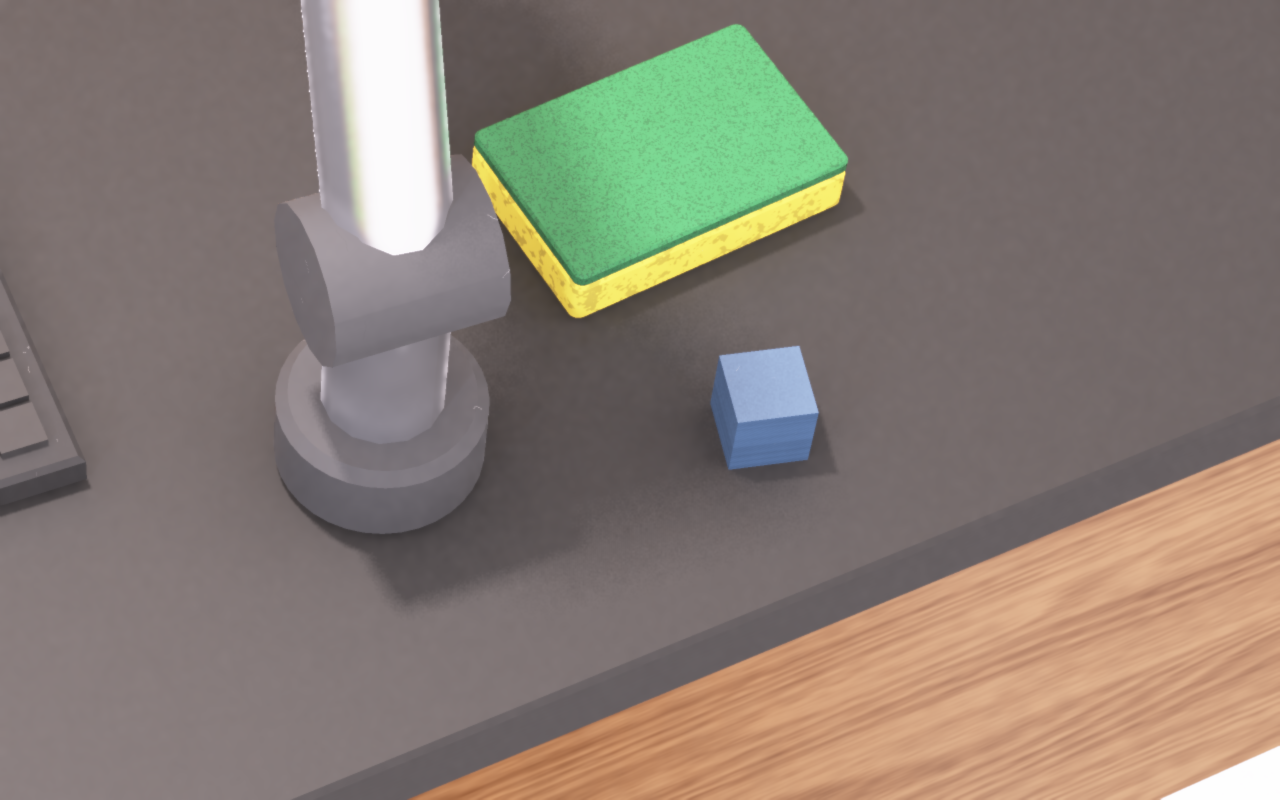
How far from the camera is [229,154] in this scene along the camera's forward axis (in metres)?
1.33

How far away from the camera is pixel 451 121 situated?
4.439 ft

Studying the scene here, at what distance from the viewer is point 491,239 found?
3.818 feet

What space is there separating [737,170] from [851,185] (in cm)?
5.4

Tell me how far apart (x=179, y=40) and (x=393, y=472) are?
0.23m

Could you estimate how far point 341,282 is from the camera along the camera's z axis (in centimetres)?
114.9

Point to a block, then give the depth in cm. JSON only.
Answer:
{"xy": [764, 407], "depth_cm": 125.9}

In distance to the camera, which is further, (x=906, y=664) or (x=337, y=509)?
(x=906, y=664)

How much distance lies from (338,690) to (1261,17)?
0.45 meters

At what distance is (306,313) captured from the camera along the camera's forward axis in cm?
118.1

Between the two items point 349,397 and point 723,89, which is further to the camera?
point 723,89

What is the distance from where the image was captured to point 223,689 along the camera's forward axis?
1210 mm

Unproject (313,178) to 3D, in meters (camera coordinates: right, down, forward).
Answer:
(-0.115, -0.078, 1.332)

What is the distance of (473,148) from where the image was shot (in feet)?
4.42

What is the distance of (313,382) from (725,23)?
0.24 meters

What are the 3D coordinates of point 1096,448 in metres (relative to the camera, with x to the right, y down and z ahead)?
(0.156, 0.017, 1.297)

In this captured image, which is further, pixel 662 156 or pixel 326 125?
pixel 662 156

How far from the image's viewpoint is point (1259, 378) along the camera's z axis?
1321 mm
